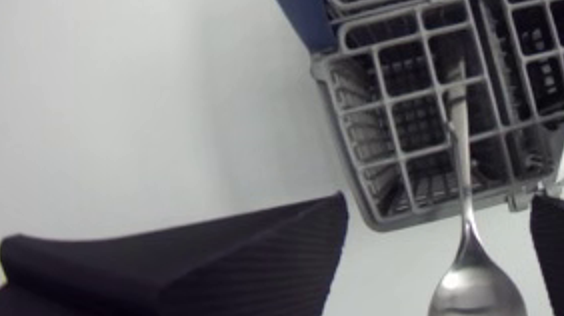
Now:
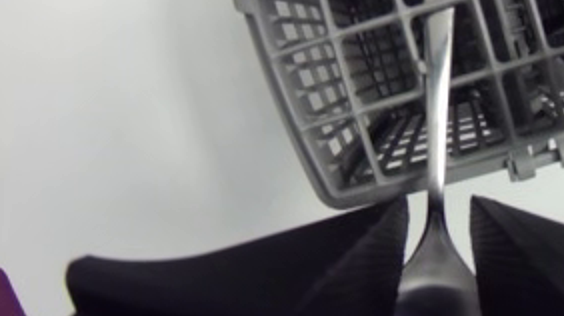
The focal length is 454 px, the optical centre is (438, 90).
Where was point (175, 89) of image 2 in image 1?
[206, 141]
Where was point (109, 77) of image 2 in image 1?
[141, 123]
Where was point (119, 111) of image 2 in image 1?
[148, 155]
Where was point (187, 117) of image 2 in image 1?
[215, 167]
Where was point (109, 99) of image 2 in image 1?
[139, 143]
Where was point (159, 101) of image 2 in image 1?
[189, 150]
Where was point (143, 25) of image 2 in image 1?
[179, 81]
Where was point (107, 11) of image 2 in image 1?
[144, 64]
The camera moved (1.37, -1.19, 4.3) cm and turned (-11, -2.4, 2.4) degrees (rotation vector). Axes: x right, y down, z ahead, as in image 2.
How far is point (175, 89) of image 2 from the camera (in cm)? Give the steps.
In image 1: (206, 141)
Lens distortion: too large to triangulate
Depth ~ 23.3 cm
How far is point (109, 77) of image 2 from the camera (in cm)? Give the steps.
In image 1: (141, 123)
Lens distortion: too large to triangulate
Depth ~ 23.4 cm
